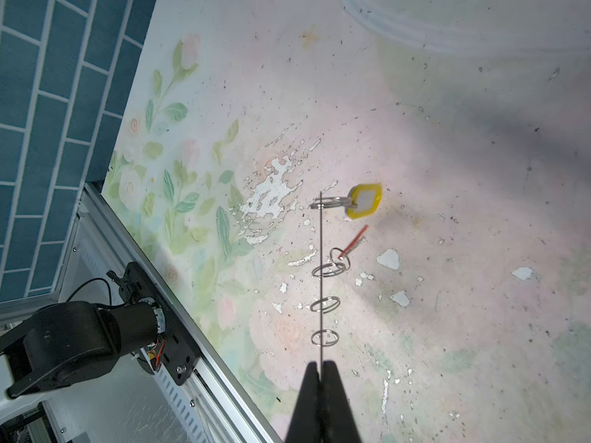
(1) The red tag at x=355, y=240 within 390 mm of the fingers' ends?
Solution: Yes.
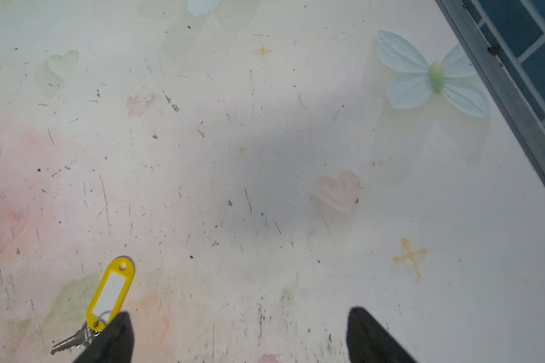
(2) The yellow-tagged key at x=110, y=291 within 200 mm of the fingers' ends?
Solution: Yes.
